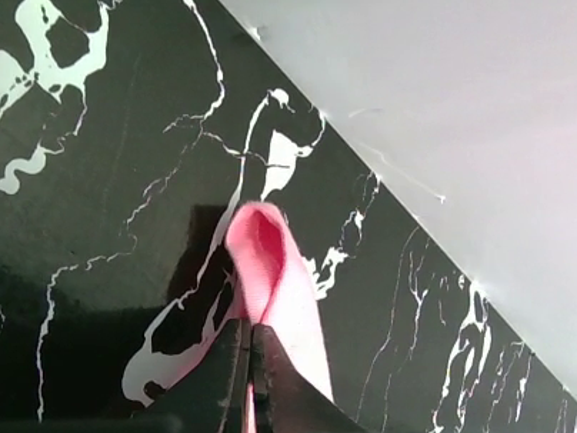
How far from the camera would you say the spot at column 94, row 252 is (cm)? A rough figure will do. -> Maybe 13 cm.
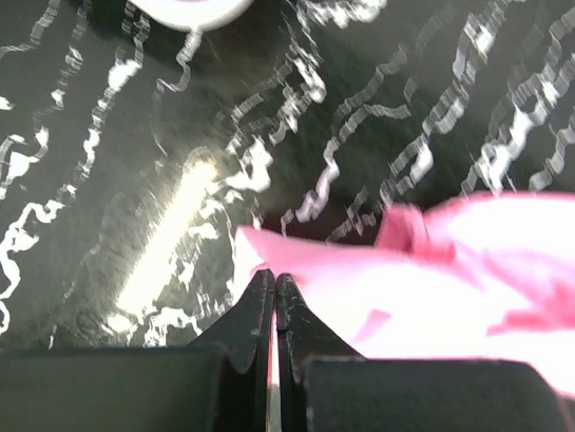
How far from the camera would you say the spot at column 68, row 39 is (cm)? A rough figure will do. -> Maybe 31 cm.
